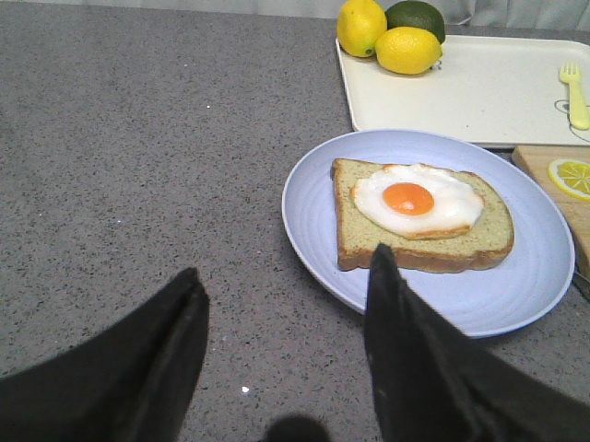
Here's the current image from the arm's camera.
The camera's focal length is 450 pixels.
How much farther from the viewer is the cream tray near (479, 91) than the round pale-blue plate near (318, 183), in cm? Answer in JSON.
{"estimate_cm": 16.1}
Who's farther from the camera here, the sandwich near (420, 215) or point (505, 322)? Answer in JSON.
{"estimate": "sandwich near (420, 215)"}
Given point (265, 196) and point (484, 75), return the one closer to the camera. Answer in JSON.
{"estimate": "point (265, 196)"}
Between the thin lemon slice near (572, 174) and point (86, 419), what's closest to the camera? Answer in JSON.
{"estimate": "point (86, 419)"}
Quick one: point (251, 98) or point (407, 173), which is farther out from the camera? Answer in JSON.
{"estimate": "point (251, 98)"}
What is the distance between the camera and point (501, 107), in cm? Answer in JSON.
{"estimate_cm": 54.3}
